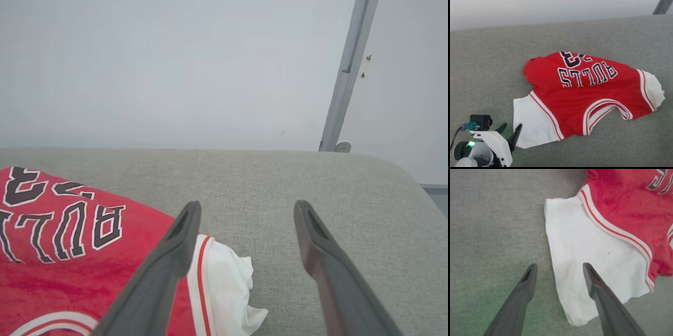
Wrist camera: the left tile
The distance of the pale wall at pixel 131,70 from the grey post at pixel 347,75 is about 48.3 cm.
A straight line from the surface at 408,146 to the surface at 88,182 would be 79.1 cm long.
From where the picture was taken, the grey post at pixel 347,75 is about 51.6 cm away.
The depth of the surface at 408,108 is 55.2 cm.
